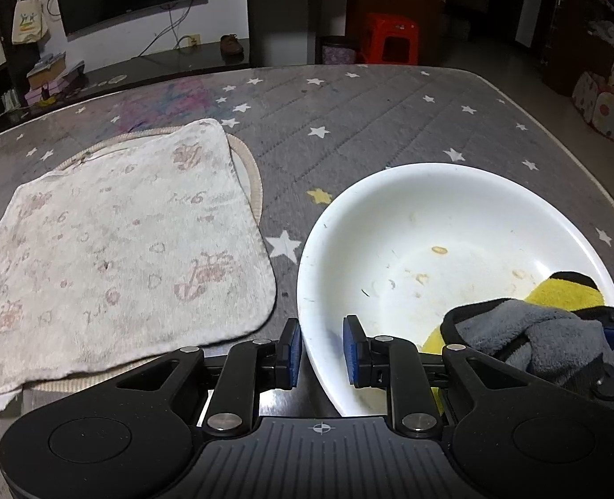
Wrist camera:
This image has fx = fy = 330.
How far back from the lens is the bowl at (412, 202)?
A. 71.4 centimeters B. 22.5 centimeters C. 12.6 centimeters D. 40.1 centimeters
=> B
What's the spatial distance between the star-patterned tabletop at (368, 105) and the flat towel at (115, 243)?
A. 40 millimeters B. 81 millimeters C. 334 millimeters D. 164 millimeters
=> C
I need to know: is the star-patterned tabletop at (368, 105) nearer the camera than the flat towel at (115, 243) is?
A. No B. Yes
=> A
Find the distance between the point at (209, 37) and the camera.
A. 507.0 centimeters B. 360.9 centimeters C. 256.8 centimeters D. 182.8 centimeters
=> D
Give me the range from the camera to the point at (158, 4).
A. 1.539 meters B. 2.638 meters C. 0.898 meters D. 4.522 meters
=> A
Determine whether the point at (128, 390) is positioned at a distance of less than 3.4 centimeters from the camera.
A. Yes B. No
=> B
